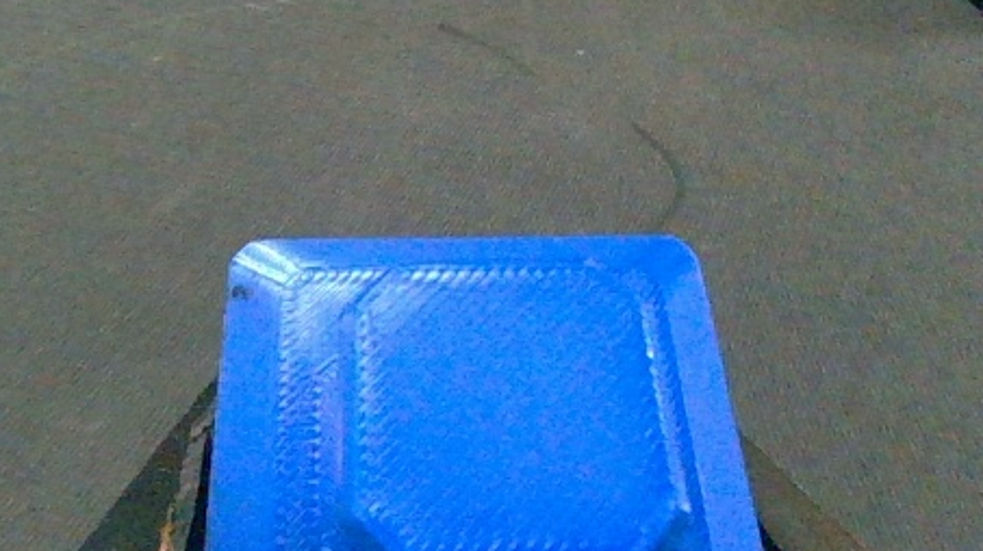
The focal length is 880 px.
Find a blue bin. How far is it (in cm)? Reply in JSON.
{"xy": [480, 506], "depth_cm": 6.3}
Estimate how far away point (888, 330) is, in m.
0.25
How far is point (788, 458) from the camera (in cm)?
22.4
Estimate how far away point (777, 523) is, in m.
0.07
